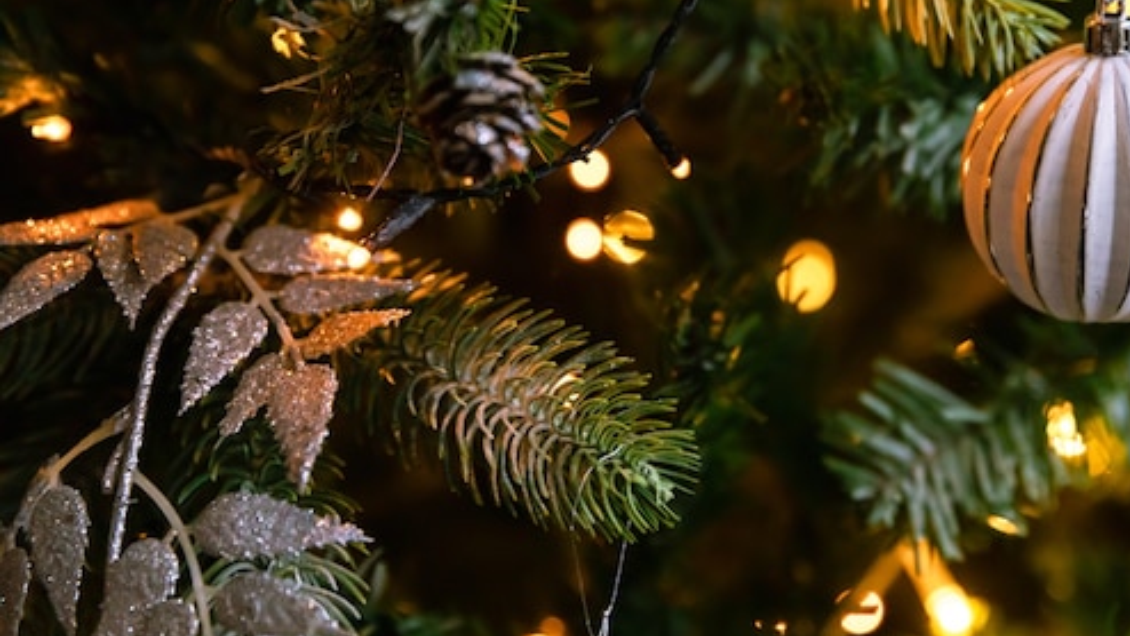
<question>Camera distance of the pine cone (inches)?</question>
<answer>15</answer>
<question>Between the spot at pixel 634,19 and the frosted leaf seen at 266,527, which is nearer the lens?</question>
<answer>frosted leaf seen at 266,527</answer>
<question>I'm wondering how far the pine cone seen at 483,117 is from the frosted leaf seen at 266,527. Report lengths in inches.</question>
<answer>4</answer>
